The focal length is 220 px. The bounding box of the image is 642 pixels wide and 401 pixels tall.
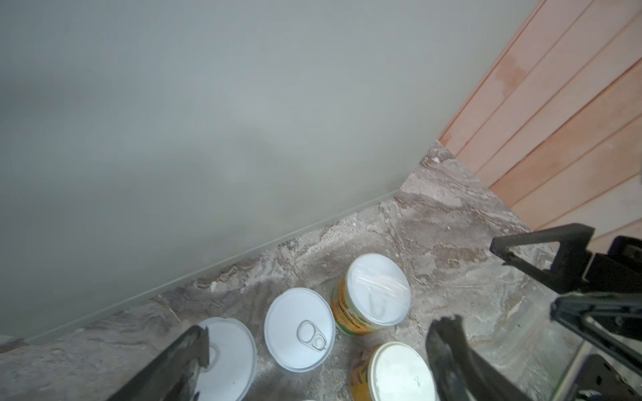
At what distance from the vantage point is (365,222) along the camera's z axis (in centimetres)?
41.1

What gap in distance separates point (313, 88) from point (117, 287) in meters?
0.267

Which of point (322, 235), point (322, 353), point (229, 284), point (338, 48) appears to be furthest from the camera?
point (322, 235)

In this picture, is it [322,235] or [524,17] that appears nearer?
[524,17]

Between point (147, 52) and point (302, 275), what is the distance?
0.934 feet

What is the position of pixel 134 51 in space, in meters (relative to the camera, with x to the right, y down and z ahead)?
(-0.085, -0.069, 0.107)

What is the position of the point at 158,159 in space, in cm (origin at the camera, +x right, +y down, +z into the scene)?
(-10.5, -3.0, 15.2)

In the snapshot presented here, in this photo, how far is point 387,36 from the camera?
0.559 ft

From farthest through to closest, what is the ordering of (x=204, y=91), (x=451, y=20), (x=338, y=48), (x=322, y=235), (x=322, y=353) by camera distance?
(x=322, y=235), (x=322, y=353), (x=451, y=20), (x=338, y=48), (x=204, y=91)

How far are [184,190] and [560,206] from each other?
732 millimetres

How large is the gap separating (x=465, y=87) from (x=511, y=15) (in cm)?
7.0

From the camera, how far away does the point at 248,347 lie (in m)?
0.218

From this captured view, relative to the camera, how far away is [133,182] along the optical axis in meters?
0.155

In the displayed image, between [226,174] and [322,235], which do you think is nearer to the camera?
[226,174]

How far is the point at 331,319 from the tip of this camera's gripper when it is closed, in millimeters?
170

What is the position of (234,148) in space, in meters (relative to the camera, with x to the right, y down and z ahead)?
(-0.063, -0.043, 0.177)

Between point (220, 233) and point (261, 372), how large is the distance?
0.157 meters

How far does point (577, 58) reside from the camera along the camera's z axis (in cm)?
43.1

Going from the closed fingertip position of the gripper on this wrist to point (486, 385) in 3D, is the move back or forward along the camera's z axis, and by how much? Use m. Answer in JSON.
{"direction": "back", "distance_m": 0.032}

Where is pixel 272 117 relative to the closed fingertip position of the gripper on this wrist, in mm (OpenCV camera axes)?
(-32, -115, 79)

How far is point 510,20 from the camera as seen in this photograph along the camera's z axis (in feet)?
0.758

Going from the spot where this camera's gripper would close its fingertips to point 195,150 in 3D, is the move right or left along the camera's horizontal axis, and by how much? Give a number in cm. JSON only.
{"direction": "left", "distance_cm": 8.4}

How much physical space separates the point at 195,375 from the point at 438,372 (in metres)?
0.092

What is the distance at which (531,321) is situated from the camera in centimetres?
36.7

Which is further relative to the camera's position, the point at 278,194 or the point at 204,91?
the point at 278,194

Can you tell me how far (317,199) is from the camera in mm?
309

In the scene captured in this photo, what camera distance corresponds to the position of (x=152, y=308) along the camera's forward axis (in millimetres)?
273
